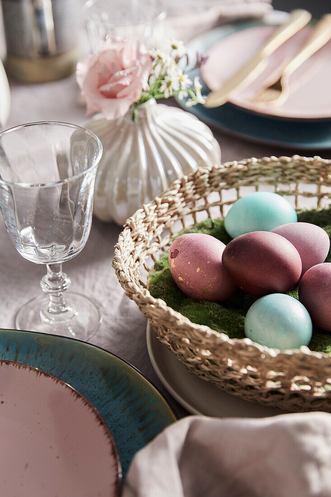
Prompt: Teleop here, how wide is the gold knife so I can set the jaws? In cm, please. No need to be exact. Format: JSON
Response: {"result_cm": 2}

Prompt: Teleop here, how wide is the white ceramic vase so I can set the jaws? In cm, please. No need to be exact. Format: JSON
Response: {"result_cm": 12}

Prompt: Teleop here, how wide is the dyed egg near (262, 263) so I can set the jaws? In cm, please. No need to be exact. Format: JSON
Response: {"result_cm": 5}

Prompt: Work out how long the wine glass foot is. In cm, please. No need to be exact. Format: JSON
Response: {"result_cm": 7}

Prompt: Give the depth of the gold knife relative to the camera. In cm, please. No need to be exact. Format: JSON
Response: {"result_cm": 84}

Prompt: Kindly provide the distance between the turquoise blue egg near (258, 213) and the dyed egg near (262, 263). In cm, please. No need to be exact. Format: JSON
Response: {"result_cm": 7}

